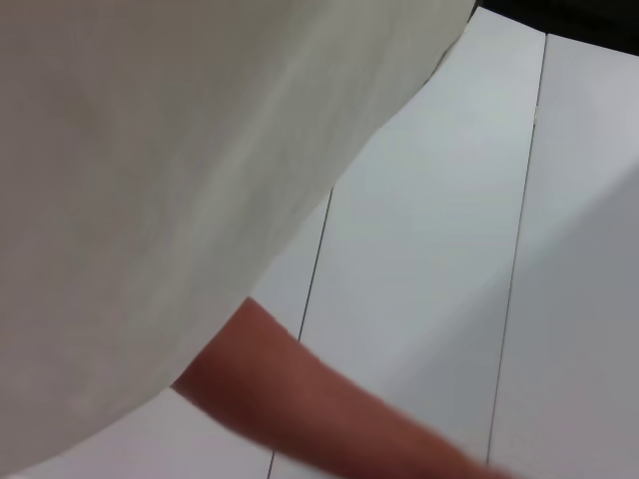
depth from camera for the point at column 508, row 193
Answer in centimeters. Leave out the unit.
112.8
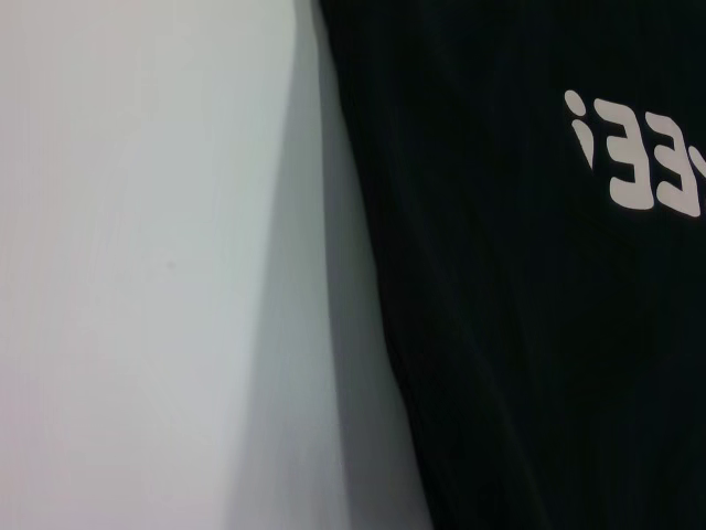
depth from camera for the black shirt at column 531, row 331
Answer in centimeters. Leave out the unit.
24.9
